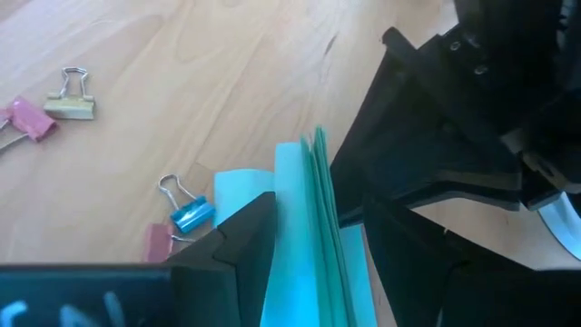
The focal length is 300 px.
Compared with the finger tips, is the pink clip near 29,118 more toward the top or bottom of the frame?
Top
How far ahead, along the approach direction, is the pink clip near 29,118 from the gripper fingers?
1.0 centimeters
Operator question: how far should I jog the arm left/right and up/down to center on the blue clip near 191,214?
4.9 centimeters left and 0.3 centimeters down
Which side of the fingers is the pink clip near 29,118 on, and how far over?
10.6 centimeters left
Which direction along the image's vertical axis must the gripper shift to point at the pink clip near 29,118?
Up
